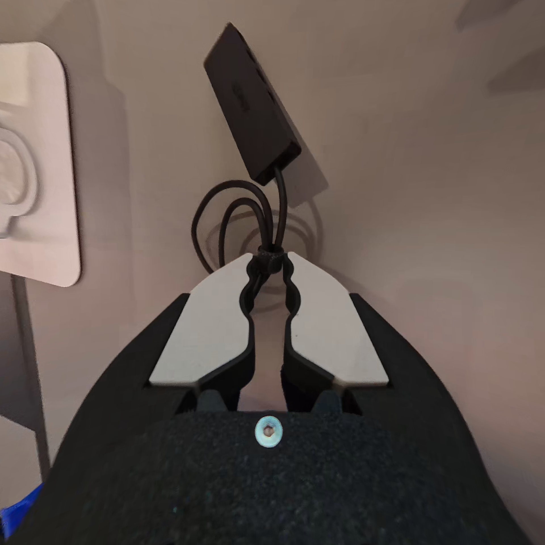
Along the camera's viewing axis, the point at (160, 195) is eight inches out.
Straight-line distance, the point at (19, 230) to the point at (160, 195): eight inches.
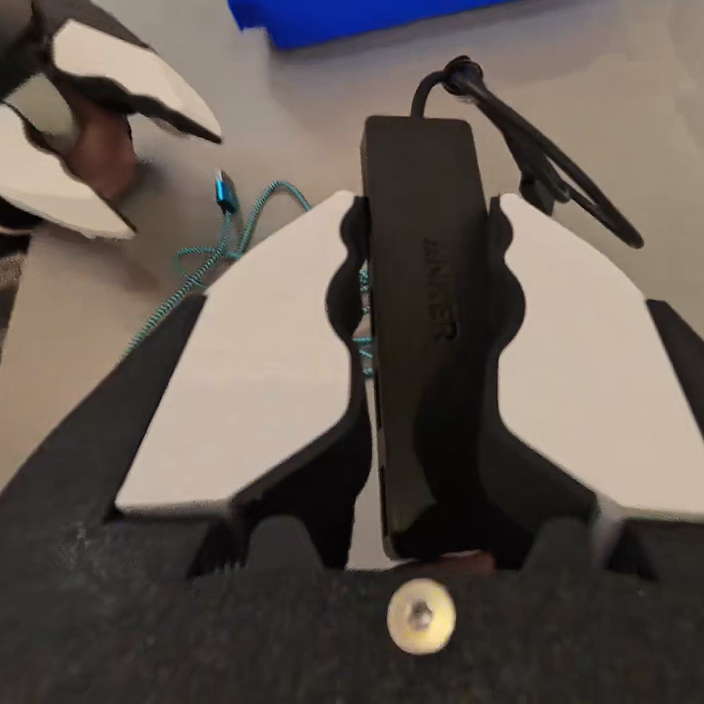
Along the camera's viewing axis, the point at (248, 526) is three inches out.
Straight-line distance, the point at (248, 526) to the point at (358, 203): three inches.
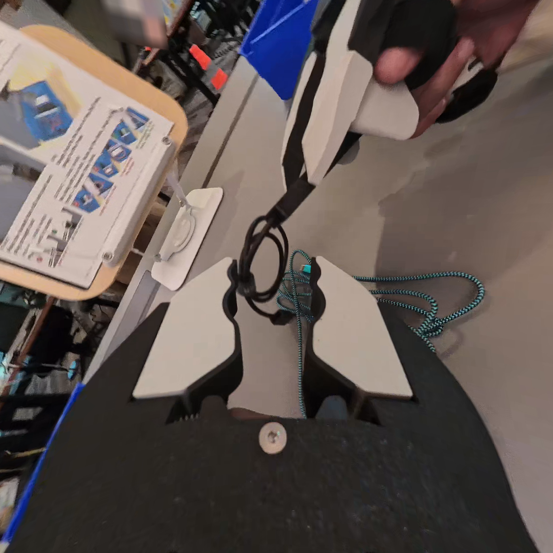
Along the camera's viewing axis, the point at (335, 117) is four inches out.
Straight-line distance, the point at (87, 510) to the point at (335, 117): six inches.
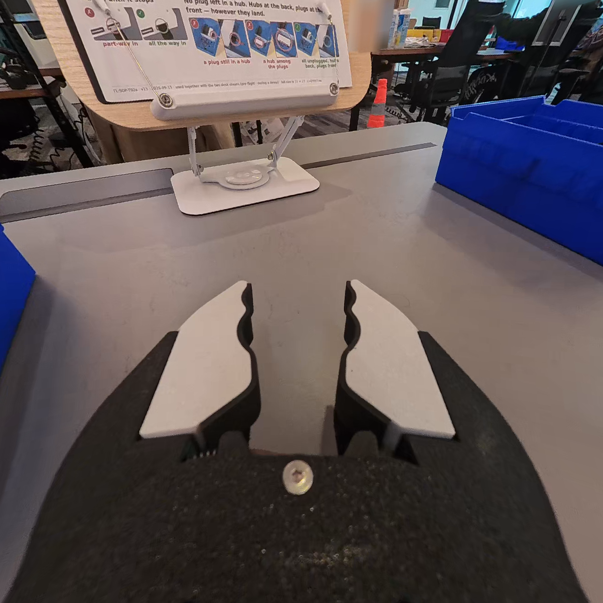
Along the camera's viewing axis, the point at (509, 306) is ten inches out.
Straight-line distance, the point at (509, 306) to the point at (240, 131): one hundred three inches.
